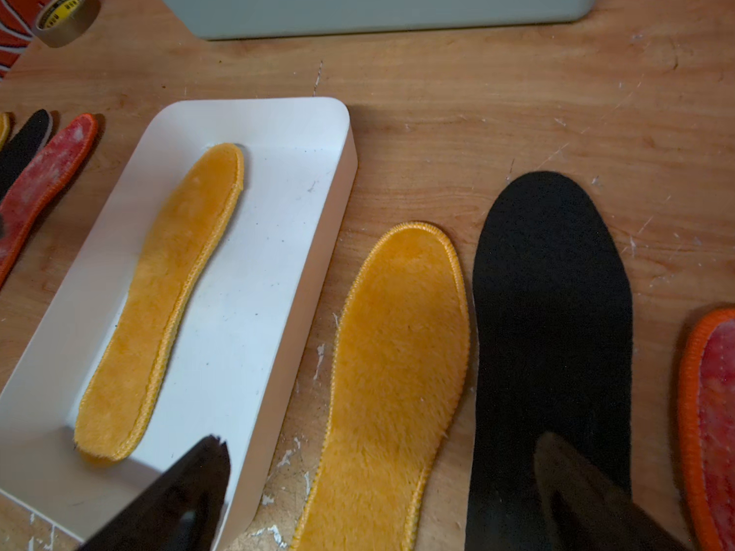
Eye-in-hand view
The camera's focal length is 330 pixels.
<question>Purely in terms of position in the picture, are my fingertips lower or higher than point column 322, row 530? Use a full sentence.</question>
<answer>In the picture, the fingertips appear higher than point column 322, row 530.</answer>
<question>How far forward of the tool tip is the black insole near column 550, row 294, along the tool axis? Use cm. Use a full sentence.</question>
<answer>The forward distance from the fingertips along the tool axis to the black insole near column 550, row 294 is 9.9 centimeters.</answer>
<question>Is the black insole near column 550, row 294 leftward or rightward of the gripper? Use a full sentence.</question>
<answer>Aligning the TCP with the black insole near column 550, row 294 requires a shift to the right.</answer>
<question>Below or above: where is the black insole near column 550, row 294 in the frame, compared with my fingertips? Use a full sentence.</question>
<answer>In the frame, the black insole near column 550, row 294 is above the fingertips.</answer>
